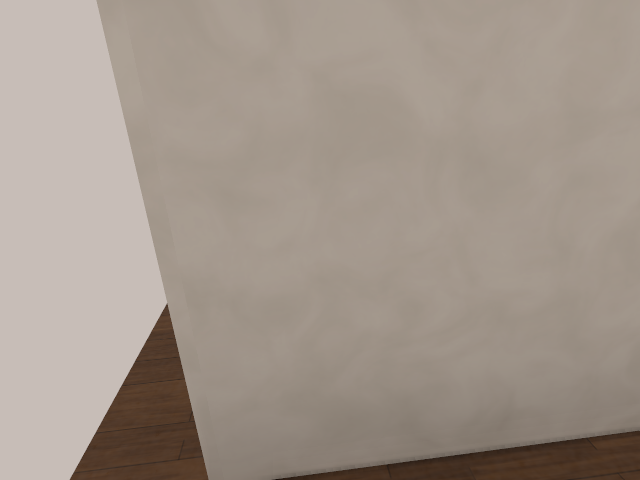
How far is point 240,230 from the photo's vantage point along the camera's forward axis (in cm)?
152.1

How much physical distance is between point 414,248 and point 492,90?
690 millimetres

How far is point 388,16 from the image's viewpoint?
4.255ft

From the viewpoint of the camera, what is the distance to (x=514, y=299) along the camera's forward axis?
1.780 metres

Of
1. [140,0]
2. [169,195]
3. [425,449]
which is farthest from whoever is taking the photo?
[425,449]

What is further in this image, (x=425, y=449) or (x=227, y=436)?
(x=425, y=449)

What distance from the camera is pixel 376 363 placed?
1.834m

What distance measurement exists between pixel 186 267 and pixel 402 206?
3.087ft

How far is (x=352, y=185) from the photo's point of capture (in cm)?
150.0

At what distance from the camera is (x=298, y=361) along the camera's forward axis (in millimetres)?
1783

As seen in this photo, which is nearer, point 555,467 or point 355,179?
point 355,179

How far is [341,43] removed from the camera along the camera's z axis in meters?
1.312

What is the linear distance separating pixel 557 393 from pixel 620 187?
1147 millimetres

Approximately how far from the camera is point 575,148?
5.049ft

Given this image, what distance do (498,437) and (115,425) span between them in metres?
2.398

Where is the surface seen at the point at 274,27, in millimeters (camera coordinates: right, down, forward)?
(-156, -730, 1274)

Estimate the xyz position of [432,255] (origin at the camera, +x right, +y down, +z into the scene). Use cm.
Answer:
(50.1, 6.9, 165.1)

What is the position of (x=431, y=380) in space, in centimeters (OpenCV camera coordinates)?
(57.4, 72.3, 190.9)

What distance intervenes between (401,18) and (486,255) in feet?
3.408

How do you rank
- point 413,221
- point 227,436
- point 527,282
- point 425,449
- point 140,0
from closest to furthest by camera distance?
point 140,0
point 413,221
point 527,282
point 227,436
point 425,449

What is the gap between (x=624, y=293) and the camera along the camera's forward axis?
6.015ft

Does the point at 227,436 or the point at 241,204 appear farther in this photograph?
the point at 227,436

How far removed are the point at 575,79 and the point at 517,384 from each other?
4.909 ft
